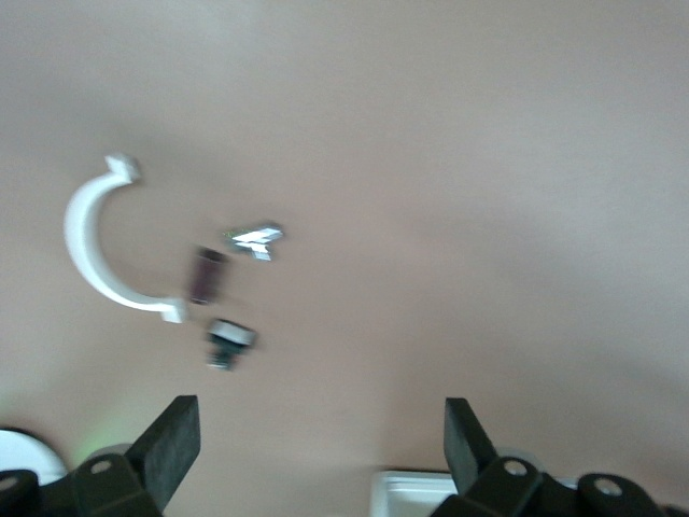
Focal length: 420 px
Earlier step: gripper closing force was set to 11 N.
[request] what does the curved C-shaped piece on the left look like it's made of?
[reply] It looks like plastic.
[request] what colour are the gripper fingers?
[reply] They're black.
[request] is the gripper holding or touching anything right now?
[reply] No, there's nothing between the fingers.
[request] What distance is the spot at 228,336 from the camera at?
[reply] about 506 mm
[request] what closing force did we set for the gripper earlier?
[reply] 11 N
